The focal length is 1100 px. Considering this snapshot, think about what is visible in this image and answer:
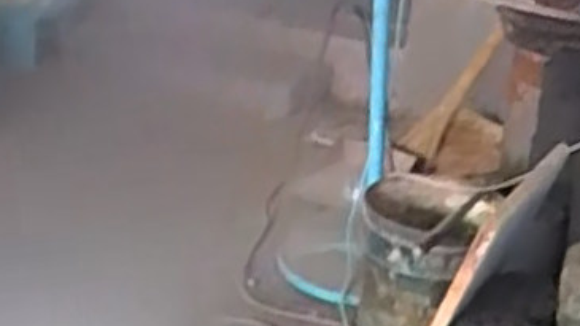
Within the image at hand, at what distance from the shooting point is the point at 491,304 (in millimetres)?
1283

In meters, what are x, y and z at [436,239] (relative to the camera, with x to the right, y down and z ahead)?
(0.265, 0.138, 1.996)

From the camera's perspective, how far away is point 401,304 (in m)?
2.150

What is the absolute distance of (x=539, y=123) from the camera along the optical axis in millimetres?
2544

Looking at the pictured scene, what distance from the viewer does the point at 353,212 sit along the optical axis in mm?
2585

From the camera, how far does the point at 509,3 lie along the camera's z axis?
252.0 centimetres

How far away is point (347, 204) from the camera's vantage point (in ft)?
8.592

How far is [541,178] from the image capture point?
1306 millimetres

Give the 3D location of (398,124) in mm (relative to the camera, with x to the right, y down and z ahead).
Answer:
(289, -102, 2939)

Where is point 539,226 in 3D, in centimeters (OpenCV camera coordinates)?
(45.5, 11.6, 200.3)

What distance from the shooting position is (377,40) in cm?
242.2

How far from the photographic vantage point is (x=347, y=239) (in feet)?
8.344
